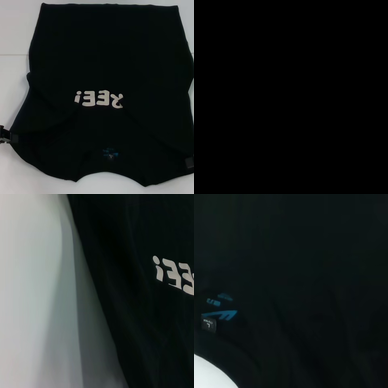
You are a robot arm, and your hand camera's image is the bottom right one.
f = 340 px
What's the range from the camera to the point at (210, 330) (mm)? Answer: 321
What depth does the camera see the label at (218, 312) at (mm)? Answer: 322
Which of the point at (347, 251) and the point at (206, 381) is at the greater distance from the camera? Answer: point at (206, 381)
i need the depth for the point at (217, 237)
Use mm. Answer: 340
What's the camera depth reading for the point at (333, 299) (mm)? Answer: 244
Camera-to-point at (197, 382) range (mm)? Answer: 334
